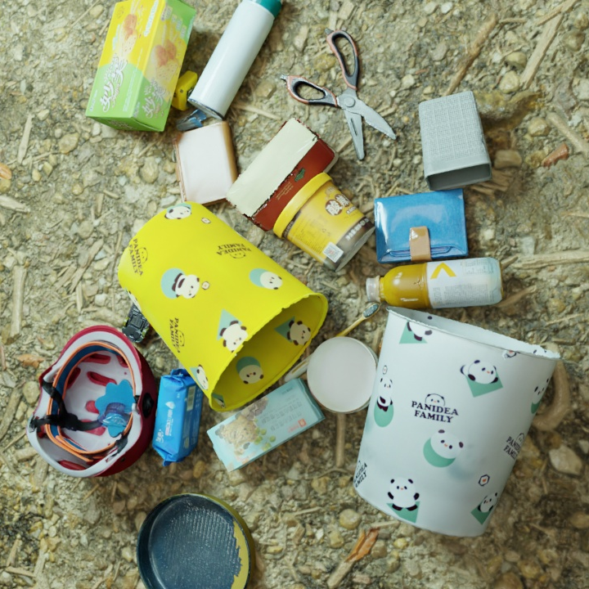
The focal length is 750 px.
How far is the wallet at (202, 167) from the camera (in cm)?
125.5
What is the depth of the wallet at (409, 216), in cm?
111.9
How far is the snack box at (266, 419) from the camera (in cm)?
117.3
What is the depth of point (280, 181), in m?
1.129
